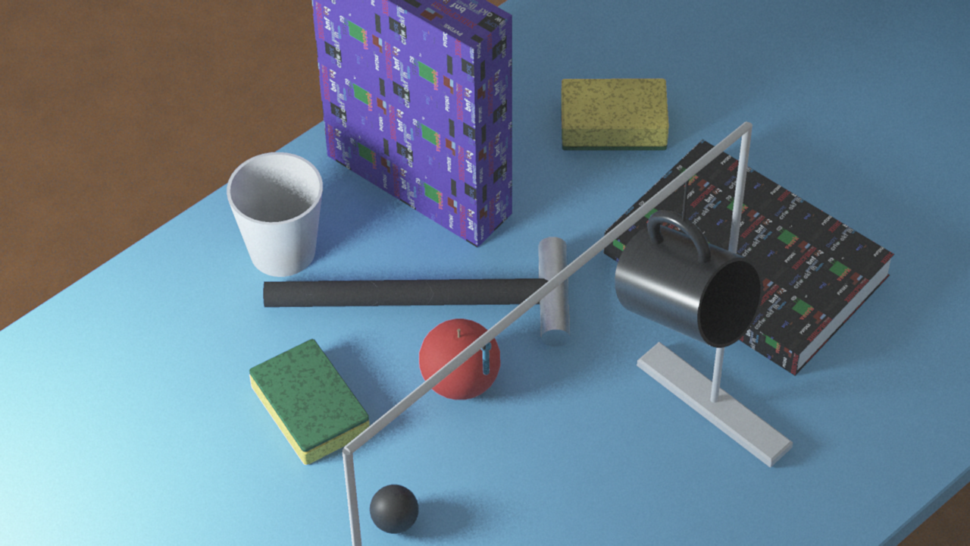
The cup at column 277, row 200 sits 2.12 m from the camera.
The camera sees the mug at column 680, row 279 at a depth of 1.74 m.
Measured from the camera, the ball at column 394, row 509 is 1.90 m away.
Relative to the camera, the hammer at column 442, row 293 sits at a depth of 2.07 m.
